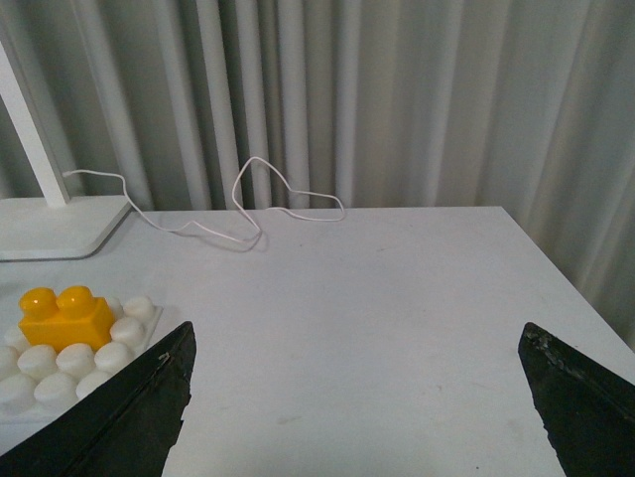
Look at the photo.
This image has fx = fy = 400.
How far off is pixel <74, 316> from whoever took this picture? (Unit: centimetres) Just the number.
32.3
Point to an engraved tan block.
No engraved tan block visible.
